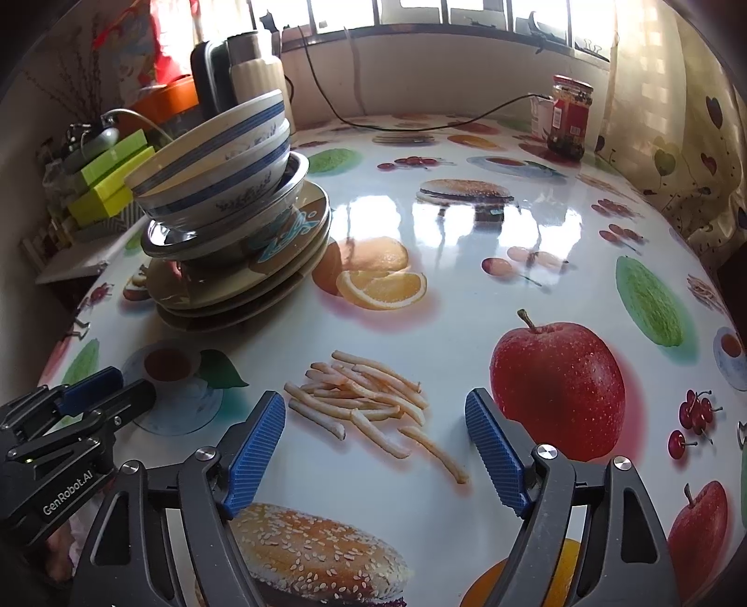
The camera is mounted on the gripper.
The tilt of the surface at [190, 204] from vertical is 11 deg.
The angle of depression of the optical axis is 48 deg.
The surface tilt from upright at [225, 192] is 16 deg.
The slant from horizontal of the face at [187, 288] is 4 deg.
